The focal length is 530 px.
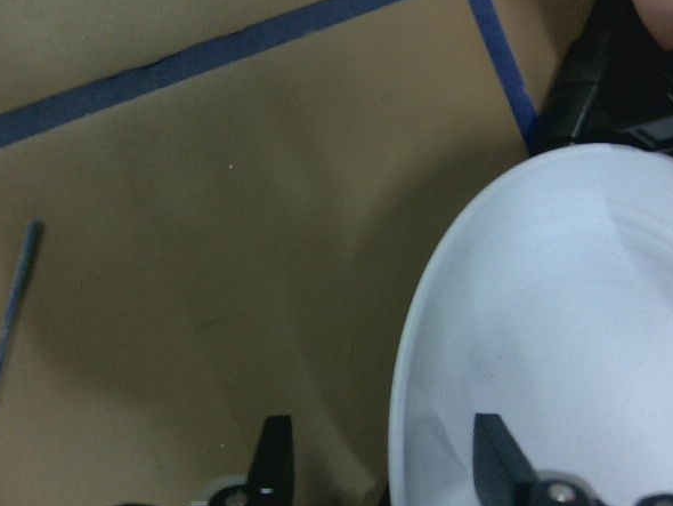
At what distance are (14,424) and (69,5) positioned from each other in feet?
0.447

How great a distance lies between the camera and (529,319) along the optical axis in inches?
7.56

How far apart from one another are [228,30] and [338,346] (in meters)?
0.119

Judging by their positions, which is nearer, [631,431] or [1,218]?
[1,218]

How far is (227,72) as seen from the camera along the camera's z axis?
18.6 centimetres

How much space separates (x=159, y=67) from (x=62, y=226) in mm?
62

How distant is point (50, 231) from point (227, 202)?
57 mm

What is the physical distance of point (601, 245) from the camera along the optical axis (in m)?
0.196

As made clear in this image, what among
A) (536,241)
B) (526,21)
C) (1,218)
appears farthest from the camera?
(526,21)

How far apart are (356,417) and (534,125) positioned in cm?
13.3

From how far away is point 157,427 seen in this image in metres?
0.178

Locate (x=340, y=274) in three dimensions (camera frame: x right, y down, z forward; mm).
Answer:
(1, 8, 193)

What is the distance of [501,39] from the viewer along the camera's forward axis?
0.208 m

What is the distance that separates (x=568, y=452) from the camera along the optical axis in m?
0.193

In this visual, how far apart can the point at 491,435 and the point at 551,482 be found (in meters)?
0.027

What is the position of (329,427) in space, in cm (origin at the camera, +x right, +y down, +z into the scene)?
(-0.3, 6.3, 19.1)

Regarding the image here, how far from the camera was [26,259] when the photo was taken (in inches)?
6.69

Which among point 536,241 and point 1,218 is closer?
point 1,218

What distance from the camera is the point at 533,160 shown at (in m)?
0.165

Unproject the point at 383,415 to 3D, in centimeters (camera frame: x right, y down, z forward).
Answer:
(1.8, 6.0, 19.6)

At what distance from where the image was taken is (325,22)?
19.4 cm

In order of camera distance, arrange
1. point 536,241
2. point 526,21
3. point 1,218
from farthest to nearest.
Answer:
point 526,21
point 536,241
point 1,218

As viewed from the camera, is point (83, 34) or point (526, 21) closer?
point (83, 34)
